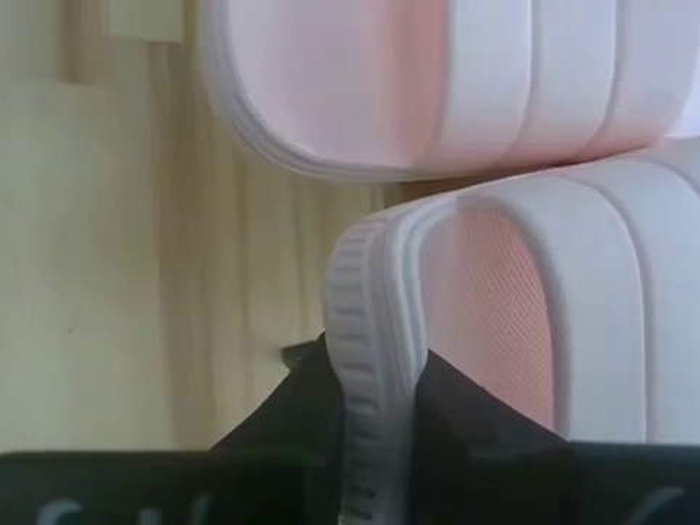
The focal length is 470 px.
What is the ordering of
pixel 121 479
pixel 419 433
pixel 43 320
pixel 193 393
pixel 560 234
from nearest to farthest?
pixel 121 479, pixel 419 433, pixel 560 234, pixel 43 320, pixel 193 393

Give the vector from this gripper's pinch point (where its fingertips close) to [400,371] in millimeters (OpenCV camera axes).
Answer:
(5, 0, -27)

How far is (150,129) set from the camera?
0.25 m

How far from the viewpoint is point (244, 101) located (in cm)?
10.5

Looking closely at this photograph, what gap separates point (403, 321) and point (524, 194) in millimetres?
57

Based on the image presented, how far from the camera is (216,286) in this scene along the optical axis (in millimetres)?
282

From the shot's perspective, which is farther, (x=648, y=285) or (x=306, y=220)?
(x=306, y=220)

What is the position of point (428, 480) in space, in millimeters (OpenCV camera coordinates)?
(12, 34, 73)

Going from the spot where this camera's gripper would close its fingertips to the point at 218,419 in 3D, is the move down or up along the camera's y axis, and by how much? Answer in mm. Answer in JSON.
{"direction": "down", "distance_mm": 80}

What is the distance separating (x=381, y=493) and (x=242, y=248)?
0.23 m

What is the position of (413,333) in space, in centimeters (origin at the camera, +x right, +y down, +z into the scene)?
(1.1, 1.2, 8.1)

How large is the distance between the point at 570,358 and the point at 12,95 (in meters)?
0.27

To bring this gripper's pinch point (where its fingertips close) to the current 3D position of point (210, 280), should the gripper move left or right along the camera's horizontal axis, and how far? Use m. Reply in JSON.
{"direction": "left", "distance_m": 0.088}

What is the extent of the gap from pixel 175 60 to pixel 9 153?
3.89 inches

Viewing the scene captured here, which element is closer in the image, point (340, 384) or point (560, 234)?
point (340, 384)

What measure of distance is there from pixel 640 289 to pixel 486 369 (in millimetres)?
46

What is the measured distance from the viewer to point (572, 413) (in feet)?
0.40

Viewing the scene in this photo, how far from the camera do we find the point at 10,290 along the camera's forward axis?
22.8cm

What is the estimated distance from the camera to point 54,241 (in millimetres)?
236

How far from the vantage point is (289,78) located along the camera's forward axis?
0.11 m

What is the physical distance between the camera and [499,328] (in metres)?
0.12

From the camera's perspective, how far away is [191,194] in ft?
0.88

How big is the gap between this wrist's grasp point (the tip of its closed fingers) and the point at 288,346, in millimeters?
209

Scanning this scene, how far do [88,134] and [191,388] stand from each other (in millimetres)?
156

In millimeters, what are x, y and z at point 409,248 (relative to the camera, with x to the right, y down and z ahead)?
(11, -2, 86)

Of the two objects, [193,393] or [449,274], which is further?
[193,393]

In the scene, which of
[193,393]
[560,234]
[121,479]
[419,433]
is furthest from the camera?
[193,393]
